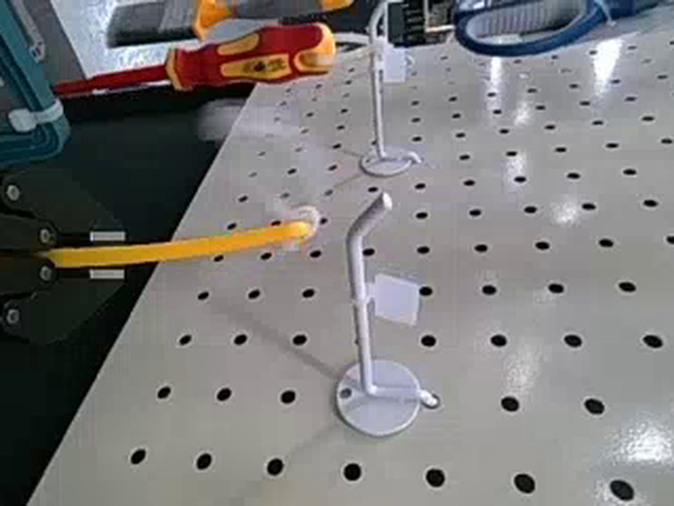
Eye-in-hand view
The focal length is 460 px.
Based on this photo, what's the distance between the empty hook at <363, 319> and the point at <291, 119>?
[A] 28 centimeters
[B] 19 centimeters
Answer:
A
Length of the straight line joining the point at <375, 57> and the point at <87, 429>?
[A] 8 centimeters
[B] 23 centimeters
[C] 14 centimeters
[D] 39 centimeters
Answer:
B
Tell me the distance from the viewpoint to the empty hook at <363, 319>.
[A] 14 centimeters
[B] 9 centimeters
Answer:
A
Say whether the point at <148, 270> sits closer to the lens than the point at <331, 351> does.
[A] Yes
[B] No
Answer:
B
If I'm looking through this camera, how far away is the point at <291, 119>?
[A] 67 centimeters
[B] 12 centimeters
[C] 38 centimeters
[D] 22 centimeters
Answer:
C
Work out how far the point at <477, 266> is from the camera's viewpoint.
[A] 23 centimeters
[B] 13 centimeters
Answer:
A
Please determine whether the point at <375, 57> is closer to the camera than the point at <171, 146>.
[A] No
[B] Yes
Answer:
B
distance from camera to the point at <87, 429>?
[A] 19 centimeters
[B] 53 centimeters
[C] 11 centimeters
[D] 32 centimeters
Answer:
A
